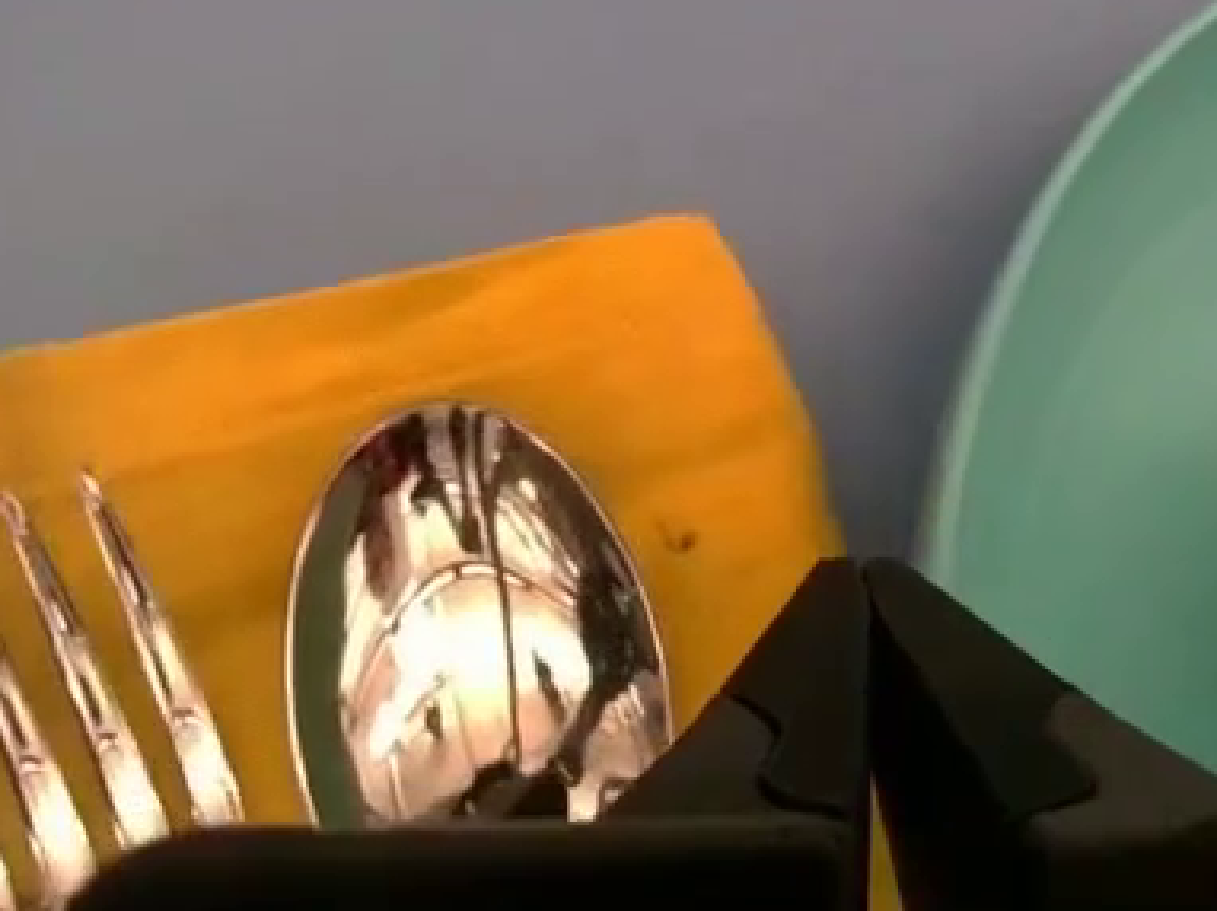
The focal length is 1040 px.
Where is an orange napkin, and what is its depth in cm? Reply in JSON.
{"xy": [540, 323], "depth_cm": 12.4}
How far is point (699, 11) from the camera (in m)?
0.160
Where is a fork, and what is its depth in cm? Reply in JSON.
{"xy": [55, 823], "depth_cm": 9.6}
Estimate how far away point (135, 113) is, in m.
0.127
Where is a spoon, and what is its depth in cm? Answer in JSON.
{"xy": [473, 609], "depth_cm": 11.1}
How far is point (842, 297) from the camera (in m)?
0.159
